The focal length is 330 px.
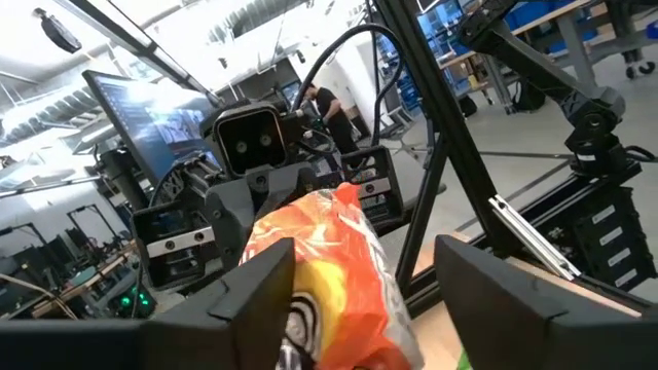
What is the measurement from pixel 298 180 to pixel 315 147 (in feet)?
0.199

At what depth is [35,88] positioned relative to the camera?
3695 mm

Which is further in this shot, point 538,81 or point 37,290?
point 37,290

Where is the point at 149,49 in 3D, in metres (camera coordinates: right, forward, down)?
(-1.478, 2.681, -1.124)

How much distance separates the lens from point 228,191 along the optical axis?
0.209m

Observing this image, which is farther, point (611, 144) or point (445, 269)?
point (611, 144)

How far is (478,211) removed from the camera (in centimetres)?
53.9

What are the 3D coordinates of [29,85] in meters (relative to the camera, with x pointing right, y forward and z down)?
(-3.376, 3.683, -1.144)

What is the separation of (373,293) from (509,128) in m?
4.353

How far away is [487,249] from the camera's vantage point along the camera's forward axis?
563mm

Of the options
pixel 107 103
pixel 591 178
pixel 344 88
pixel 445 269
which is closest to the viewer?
pixel 445 269

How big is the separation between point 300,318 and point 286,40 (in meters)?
5.423

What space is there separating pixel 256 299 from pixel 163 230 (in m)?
0.192

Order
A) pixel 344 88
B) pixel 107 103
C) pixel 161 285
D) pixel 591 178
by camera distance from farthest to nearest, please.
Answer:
1. pixel 344 88
2. pixel 107 103
3. pixel 591 178
4. pixel 161 285

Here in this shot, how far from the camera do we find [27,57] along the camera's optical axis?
331.3cm

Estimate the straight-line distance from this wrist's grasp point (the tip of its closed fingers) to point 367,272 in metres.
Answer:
0.009

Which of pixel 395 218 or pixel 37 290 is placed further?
pixel 37 290

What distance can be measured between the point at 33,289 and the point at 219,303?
15.166 feet

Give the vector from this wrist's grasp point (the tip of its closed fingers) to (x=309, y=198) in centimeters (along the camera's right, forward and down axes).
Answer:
(-1.9, 2.1, -1.5)

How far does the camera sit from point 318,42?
5.103 meters

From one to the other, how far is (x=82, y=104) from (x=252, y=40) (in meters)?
2.299

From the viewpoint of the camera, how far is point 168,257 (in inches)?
8.90

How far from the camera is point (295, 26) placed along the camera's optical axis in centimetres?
494.7

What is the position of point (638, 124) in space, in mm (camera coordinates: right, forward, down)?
(2278, 2445, -470)

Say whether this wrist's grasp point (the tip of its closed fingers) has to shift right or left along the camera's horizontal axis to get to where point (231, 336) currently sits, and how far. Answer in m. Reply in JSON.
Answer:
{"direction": "left", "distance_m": 0.028}

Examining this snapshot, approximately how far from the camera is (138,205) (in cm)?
92.5

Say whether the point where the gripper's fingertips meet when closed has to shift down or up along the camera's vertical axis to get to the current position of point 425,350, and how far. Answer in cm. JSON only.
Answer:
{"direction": "down", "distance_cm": 20.5}
